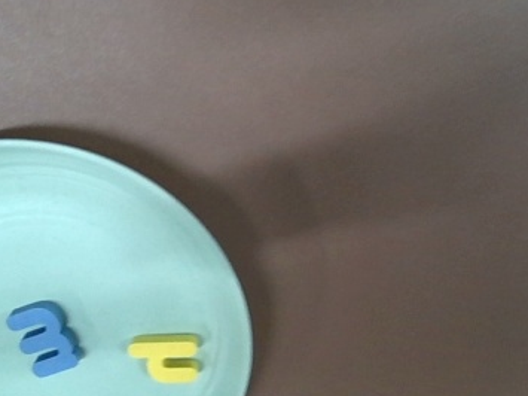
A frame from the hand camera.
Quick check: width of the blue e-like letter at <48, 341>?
2.5 cm

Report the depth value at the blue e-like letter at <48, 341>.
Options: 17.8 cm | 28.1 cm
28.1 cm

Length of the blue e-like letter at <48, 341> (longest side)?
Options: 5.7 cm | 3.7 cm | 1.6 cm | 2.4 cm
3.7 cm

